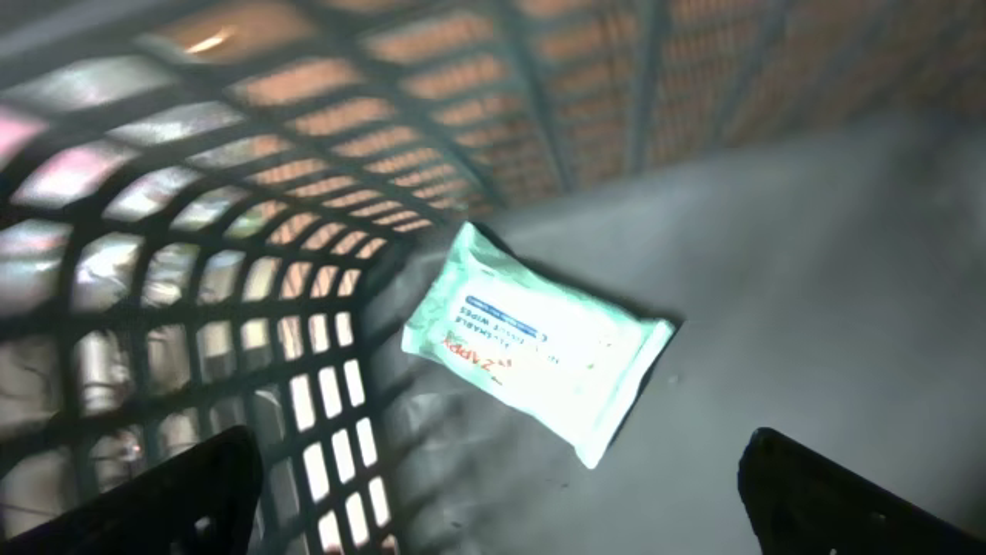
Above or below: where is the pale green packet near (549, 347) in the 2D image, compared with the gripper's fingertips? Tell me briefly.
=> The pale green packet near (549, 347) appears above the gripper's fingertips in the 2D image.
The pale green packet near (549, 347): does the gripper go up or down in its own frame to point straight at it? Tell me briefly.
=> The gripper should go down.
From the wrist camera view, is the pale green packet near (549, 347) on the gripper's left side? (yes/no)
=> No.
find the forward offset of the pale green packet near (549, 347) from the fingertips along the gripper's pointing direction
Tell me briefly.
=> The pale green packet near (549, 347) is 15.3cm ahead.
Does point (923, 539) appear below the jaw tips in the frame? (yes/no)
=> Yes.
